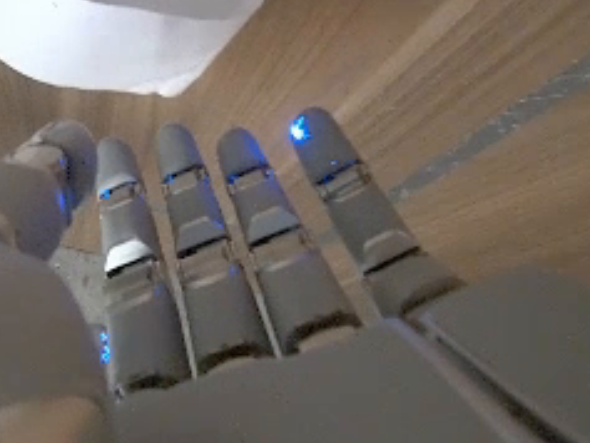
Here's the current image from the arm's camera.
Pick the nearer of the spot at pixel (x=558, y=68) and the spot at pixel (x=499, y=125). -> The nearer one is the spot at pixel (x=558, y=68).
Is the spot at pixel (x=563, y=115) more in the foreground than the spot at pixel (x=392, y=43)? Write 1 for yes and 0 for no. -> 0
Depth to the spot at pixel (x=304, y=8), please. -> 31.6 centimetres or so.
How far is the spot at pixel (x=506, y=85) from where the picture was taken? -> 36.9 centimetres or so.
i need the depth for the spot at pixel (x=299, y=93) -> It's roughly 38.9 centimetres from the lens.
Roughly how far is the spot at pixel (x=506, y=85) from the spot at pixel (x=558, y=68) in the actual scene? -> Straight line: 2.6 centimetres.
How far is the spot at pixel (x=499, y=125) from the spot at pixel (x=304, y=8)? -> It's about 15.8 centimetres.
